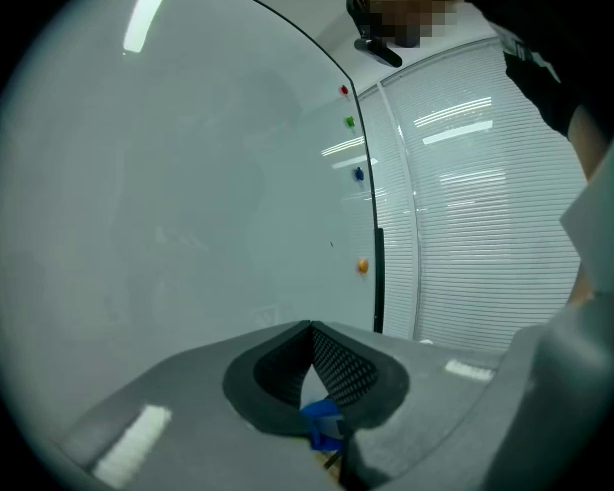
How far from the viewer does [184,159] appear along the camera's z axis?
88 mm

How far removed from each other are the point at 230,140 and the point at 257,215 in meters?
0.075

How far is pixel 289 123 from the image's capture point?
161 mm

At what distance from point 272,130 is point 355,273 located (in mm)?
249

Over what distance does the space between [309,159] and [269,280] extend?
160 mm

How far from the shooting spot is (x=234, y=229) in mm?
118

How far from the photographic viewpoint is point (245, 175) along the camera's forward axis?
0.410ft

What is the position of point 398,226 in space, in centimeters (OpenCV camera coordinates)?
(47.9, -10.0, 71.5)

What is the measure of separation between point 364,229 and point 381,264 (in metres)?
0.104

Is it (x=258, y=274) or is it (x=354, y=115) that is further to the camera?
(x=354, y=115)

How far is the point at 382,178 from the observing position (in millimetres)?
762

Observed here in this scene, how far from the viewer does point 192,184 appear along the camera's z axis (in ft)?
0.308

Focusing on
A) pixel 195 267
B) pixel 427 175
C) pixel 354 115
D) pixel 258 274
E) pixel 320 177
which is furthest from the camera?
pixel 427 175

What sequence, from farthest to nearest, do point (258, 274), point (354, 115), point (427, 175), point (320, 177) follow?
point (427, 175) > point (354, 115) > point (320, 177) > point (258, 274)

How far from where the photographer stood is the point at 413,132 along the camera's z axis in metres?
0.598

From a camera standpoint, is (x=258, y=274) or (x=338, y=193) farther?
(x=338, y=193)

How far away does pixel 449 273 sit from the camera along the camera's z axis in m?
0.540

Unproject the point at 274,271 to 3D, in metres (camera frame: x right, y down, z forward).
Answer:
(-0.032, 0.026, 0.145)

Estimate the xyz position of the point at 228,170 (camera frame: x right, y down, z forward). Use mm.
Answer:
(-67, -64, 114)

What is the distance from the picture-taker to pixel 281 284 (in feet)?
0.492

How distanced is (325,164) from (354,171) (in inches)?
3.79

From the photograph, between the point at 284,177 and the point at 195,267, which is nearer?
the point at 195,267

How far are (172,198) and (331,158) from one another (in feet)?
0.718
